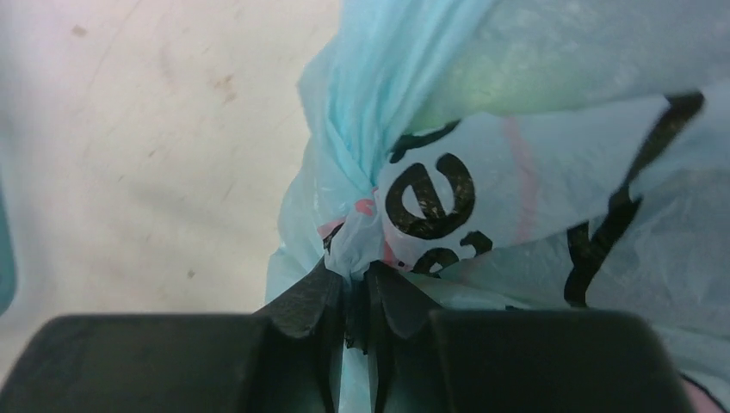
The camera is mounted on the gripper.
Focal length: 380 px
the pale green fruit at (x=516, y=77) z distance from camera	18.3 cm.
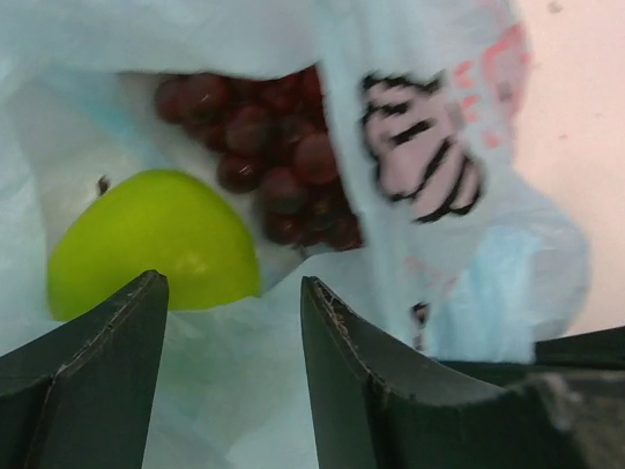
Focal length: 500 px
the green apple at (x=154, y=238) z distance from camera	17.5 cm.
